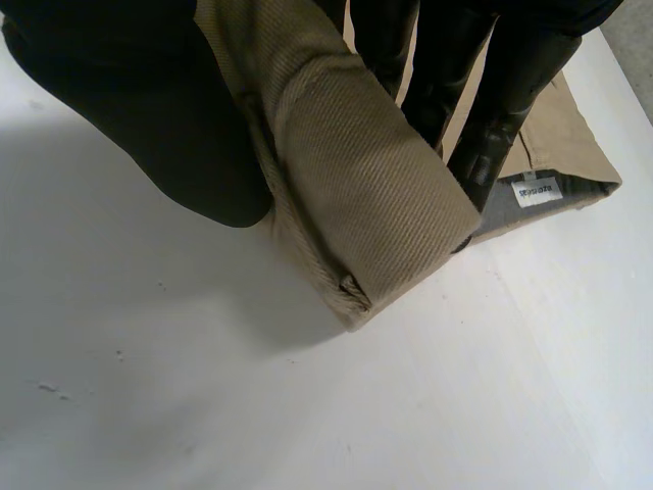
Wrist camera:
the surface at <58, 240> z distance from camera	10.8 cm
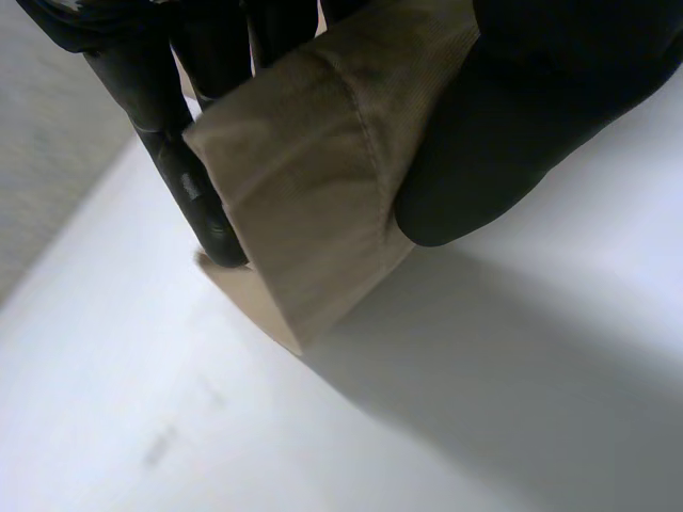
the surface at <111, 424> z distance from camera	29.9 cm
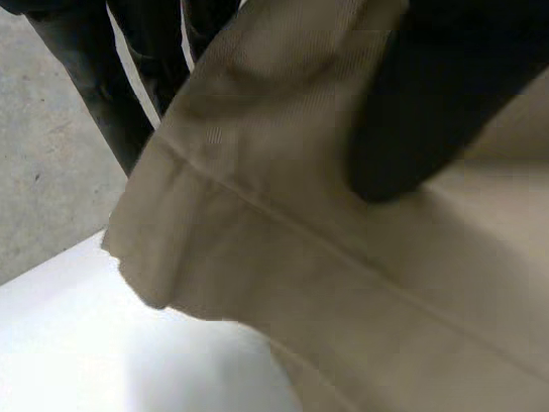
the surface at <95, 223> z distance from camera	54.4 cm
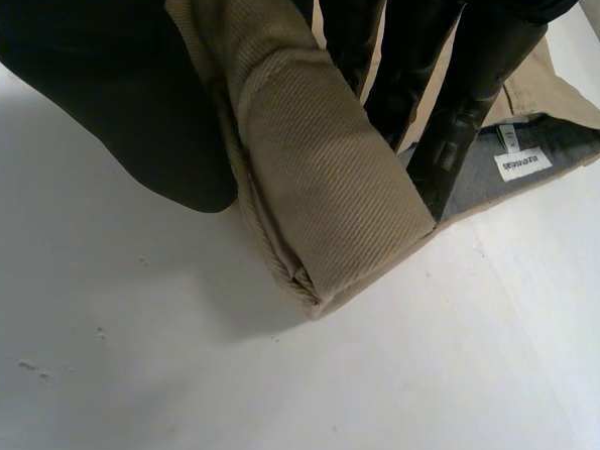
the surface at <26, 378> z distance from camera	9.2 cm
